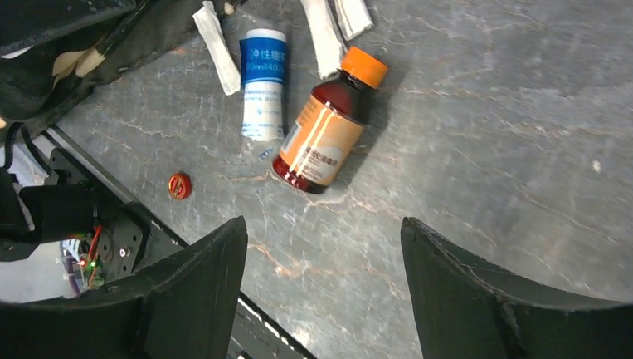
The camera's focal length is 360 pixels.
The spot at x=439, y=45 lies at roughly 23.5 cm from the camera.
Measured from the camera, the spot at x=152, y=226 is 38.4 cm away.
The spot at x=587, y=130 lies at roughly 19.7 cm from the camera.
